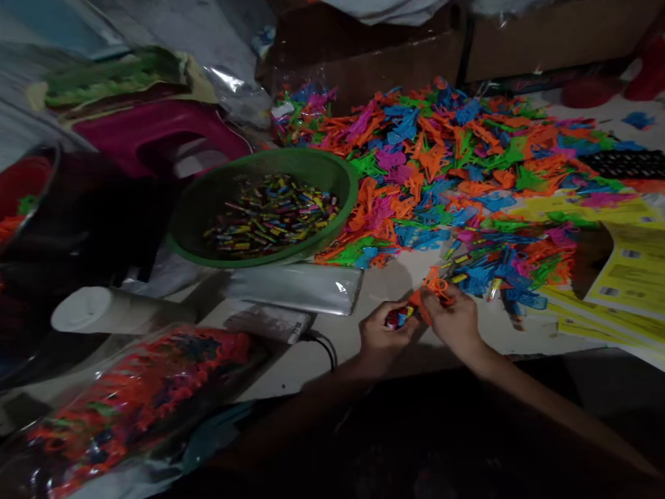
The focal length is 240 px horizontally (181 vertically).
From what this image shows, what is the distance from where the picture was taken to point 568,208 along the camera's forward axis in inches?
16.21

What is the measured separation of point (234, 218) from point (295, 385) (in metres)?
0.428

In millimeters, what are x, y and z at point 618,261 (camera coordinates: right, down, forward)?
(427, 22, 289)

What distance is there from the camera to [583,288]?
32.6 centimetres

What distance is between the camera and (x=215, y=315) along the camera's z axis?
19.72 inches

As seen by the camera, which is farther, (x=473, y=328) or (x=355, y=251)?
(x=355, y=251)

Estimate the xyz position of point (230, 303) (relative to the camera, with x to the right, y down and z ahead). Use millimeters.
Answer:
(-194, 142, 506)

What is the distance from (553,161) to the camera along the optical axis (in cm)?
43.8

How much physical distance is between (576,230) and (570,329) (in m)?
0.227

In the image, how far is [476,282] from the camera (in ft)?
1.203

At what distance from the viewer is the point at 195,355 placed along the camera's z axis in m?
0.357

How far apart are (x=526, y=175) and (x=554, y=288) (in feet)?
1.016

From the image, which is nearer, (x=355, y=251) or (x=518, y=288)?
(x=518, y=288)

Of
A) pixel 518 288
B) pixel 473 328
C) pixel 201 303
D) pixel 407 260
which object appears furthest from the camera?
pixel 201 303

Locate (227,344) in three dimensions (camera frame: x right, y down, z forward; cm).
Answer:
(-14.4, 17.8, 35.9)

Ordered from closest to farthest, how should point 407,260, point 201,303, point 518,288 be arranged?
point 518,288, point 407,260, point 201,303

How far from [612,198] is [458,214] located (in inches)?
12.00

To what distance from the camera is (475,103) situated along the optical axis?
693 millimetres

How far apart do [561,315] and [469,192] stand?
353 millimetres

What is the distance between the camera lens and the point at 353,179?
42.0 cm

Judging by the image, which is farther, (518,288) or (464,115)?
(464,115)

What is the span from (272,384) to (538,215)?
638 mm

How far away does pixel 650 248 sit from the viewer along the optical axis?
0.275 m
